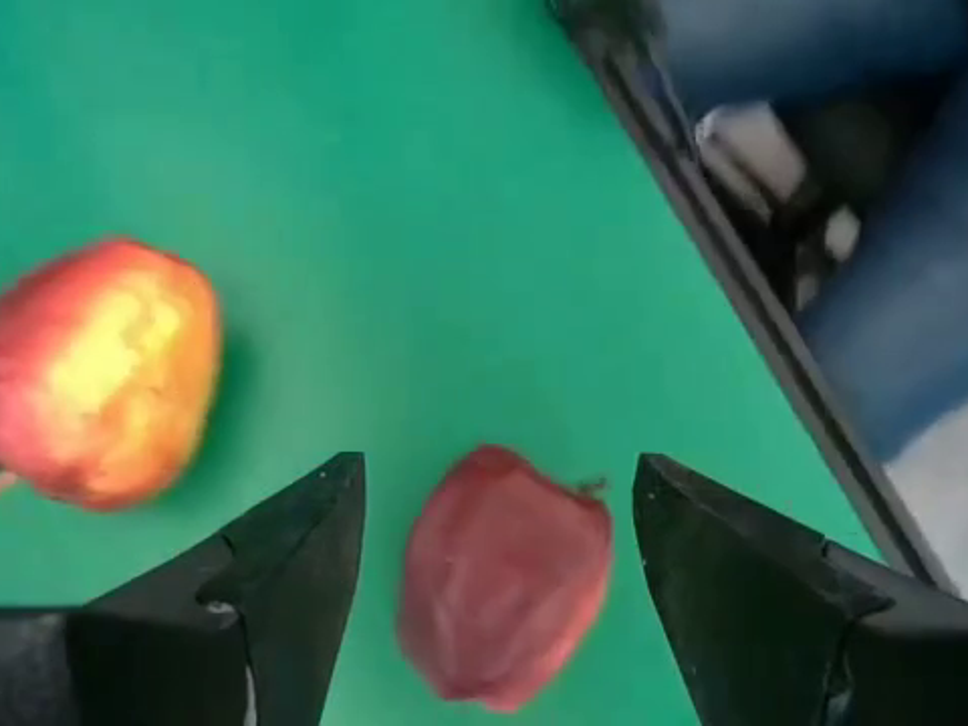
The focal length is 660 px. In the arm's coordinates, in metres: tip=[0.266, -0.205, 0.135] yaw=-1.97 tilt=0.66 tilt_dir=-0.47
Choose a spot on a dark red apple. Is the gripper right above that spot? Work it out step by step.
Dark red apple: pixel (503, 575)
Spot straight below the gripper: (464, 525)
Offset right in the picture ≈ 0.012 m
Offset up in the picture ≈ -0.015 m
Picture right, in the arm's axes = (cos(yaw), sin(yaw)) = (cos(-1.97), sin(-1.97)) = (-0.389, -0.921)
Picture up, in the arm's axes = (-sin(yaw), cos(yaw)) = (0.921, -0.389)
Move = offset right × picture right + offset up × picture up = 0.012 × (-0.389, -0.921) + (-0.015) × (0.921, -0.389) = (-0.018, -0.005) m
Target = tip + move = (0.266, -0.205) + (-0.018, -0.005) = (0.248, -0.210) m
Length of the move = √((-0.018)² + (-0.005)²) = 0.019 m
Lined up (within 0.02 m)? 0.019 < 0.02, so yes
